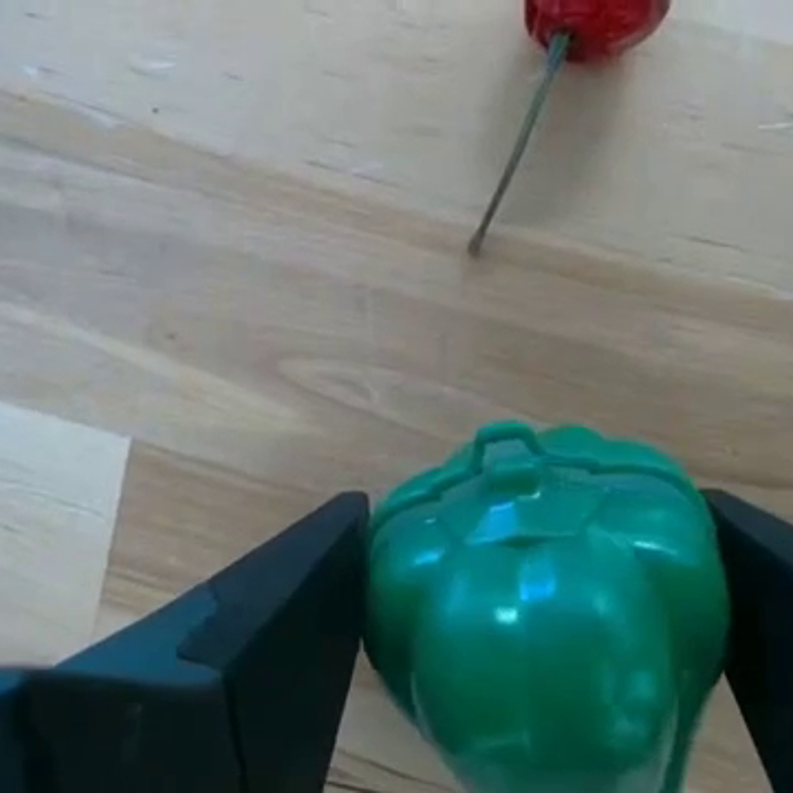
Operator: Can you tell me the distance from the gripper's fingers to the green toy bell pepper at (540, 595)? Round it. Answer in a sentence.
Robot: The gap from the gripper tips to the green toy bell pepper at (540, 595) is around 3 cm.
